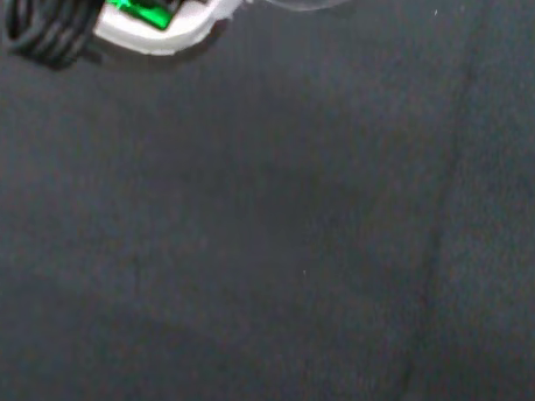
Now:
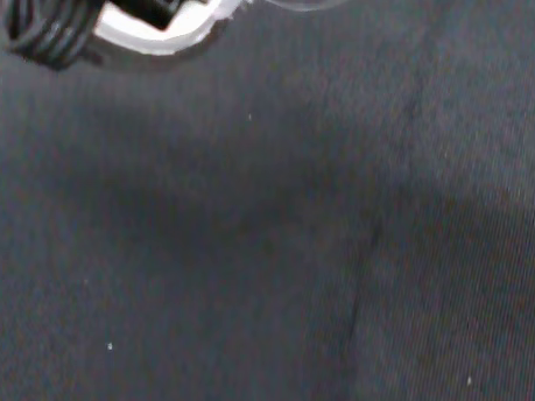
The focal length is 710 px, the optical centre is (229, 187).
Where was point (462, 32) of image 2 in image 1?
[471, 191]
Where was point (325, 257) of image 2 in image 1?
[372, 393]
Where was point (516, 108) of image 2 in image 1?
[516, 260]
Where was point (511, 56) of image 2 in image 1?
[510, 212]
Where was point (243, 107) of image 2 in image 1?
[300, 263]
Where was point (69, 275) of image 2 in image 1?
out of view
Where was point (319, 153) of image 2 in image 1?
[363, 302]
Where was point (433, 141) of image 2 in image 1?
[451, 290]
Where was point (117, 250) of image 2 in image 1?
[213, 390]
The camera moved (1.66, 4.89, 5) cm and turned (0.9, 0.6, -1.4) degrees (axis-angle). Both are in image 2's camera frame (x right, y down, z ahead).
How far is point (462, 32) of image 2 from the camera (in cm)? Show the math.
Match in image 1: (471, 191)
Lens distortion: small
With the camera's turn undone = (471, 191) rotated by (-0.9, -0.6, 1.4) degrees = (462, 208)
Shift in y = 208 − 32 = 176 px
Pixels from centre = 208 − 187 = 21 px
Depth = (focal length × move down − pixels from centre × move ahead) / shift = (710 × 4.89 − 21 × 5) / 176 = (3471.9 − 105) / 176 = 3366.9 / 176 = 19.1 cm
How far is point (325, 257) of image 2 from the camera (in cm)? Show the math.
Match in image 1: (372, 393)
Lens distortion: small
With the camera's turn undone = (372, 393) rotated by (-0.9, -0.6, 1.4) degrees = (360, 408)
Shift in y = 408 − 257 = 151 px
Pixels from centre = 408 − 187 = 221 px
Depth = (focal length × move down − pixels from centre × move ahead) / shift = (710 × 4.89 − 221 × 5) / 151 = (3471.9 − 1105) / 151 = 2366.9 / 151 = 15.7 cm
